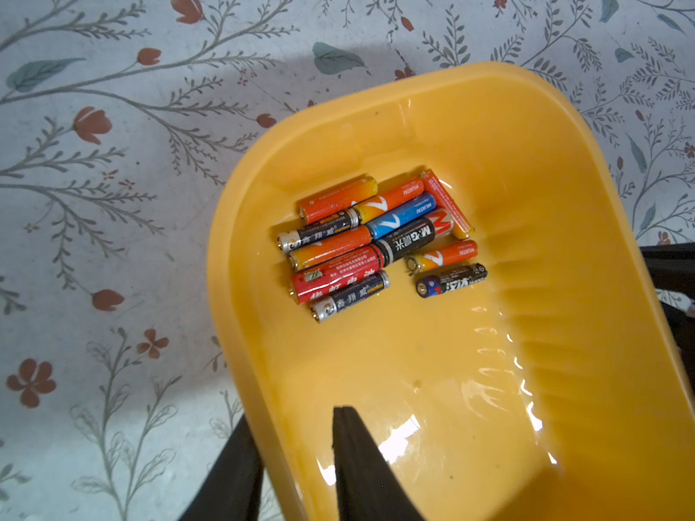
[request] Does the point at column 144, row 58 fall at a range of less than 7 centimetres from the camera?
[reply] no
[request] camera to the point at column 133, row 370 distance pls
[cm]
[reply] The point at column 133, row 370 sits about 11.8 centimetres away.
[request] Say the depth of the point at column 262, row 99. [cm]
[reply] Maybe 14.9 centimetres.
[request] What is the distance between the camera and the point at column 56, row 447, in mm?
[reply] 105 millimetres from the camera.
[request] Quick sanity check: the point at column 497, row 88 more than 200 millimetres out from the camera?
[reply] no
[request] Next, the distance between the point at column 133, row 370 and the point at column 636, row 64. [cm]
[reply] approx 40.2 centimetres
